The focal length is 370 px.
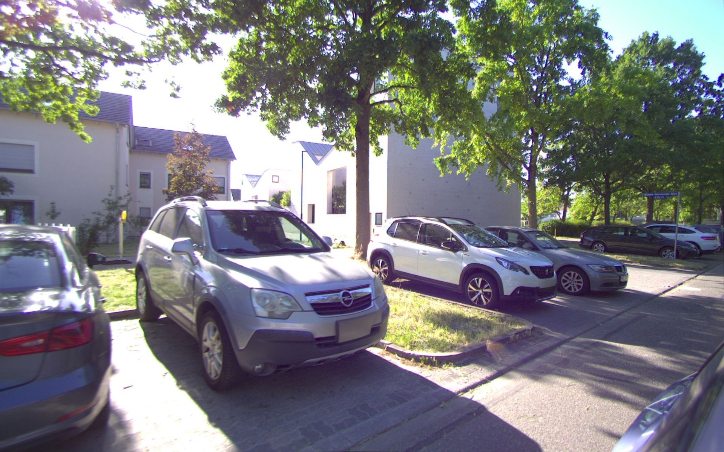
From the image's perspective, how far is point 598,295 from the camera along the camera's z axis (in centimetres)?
788

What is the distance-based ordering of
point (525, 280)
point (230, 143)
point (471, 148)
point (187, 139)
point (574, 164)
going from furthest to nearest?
point (230, 143)
point (574, 164)
point (187, 139)
point (471, 148)
point (525, 280)

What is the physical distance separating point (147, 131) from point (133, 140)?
460 cm

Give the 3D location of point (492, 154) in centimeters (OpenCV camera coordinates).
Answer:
(708, -338, 1957)

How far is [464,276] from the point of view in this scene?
6.88m

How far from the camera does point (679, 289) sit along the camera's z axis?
8.88m

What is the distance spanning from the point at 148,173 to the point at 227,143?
810 centimetres

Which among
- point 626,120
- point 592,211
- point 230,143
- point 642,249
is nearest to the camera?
point 626,120

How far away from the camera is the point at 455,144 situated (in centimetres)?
2101

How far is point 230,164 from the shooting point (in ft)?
113

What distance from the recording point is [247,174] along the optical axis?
70.4 m

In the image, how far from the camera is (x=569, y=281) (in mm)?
8240

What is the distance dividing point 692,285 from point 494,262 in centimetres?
697

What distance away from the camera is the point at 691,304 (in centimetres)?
723

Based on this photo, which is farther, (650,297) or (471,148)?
(471,148)

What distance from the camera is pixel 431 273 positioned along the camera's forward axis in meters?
7.43

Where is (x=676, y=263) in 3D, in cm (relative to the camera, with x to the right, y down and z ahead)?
(1197, 150, 1403)

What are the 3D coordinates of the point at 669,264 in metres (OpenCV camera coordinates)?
(11.82, 1.55, 14.19)

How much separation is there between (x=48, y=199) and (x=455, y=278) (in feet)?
76.2

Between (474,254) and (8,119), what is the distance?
24897mm

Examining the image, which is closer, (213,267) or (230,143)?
(213,267)

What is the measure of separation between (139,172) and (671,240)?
35.3 m

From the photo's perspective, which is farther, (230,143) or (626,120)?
(230,143)
